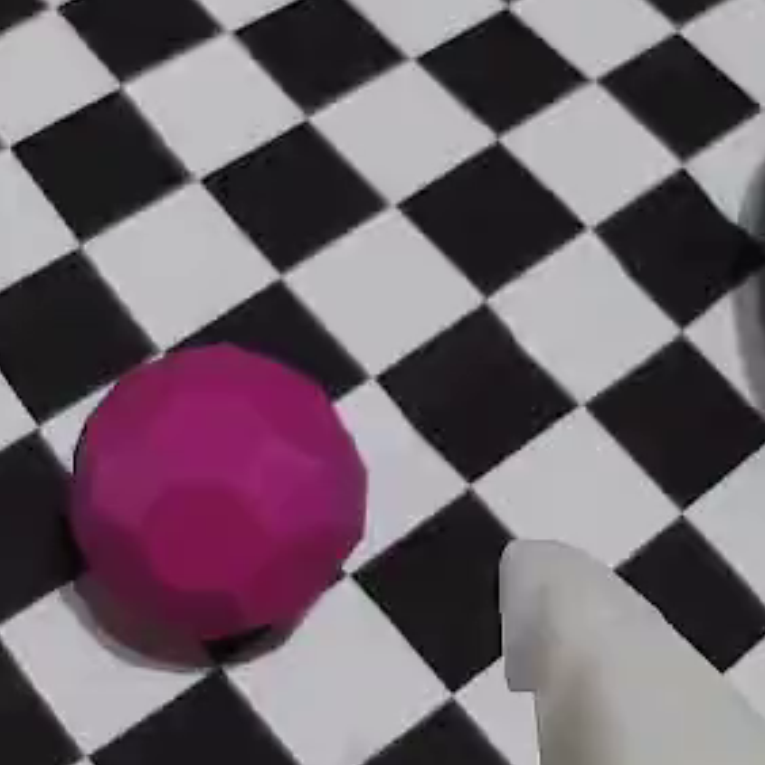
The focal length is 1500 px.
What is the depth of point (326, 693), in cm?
17.7
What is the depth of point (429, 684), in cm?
17.9
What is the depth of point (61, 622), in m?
0.18
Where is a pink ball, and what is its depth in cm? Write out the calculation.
Pixel: (221, 484)
Opposite edges: (87, 428), (345, 557)
Apparent size = √((345 - 87)² + (557 - 428)²) = 288 px
Real size ≈ 3.2 cm
Depth = focal length × real size / apparent size = 1500 × 3.2 / 288 = 16.7 cm
